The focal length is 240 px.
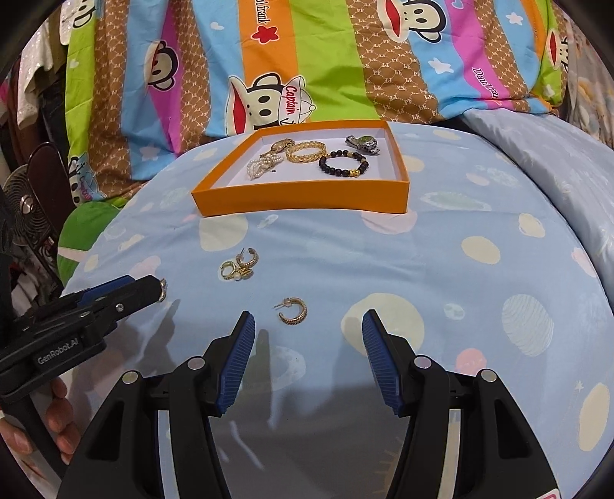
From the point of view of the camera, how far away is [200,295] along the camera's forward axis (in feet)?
0.556

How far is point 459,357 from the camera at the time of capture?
0.345 feet

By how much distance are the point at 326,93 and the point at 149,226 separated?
45.9cm

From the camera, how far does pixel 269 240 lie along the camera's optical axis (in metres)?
0.196

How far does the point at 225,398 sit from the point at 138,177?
0.698 meters

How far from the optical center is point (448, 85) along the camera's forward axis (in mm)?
367

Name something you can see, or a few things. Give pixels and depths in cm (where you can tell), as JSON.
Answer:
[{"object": "orange box", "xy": [303, 198], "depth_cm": 20.0}, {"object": "gold hoop earring", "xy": [292, 311]}, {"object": "silver watch", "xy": [362, 143], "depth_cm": 27.6}, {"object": "gold bangle", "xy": [305, 151]}, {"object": "fan", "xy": [23, 204]}, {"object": "striped monkey-print quilt", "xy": [307, 58], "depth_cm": 41.2}]

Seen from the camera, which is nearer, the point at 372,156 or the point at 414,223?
the point at 414,223

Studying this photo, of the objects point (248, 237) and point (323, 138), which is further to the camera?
point (323, 138)

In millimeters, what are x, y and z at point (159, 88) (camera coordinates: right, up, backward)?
(-447, 511, -471)

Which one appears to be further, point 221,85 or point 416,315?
point 221,85

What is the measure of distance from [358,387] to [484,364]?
7.5 centimetres

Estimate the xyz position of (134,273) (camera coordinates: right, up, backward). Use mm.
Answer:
(-184, -16, -203)

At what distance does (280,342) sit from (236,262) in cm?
8.1

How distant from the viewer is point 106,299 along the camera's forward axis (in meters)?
0.099

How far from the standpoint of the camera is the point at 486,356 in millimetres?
100

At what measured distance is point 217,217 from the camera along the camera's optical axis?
0.732 ft

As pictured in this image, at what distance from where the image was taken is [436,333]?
119 millimetres
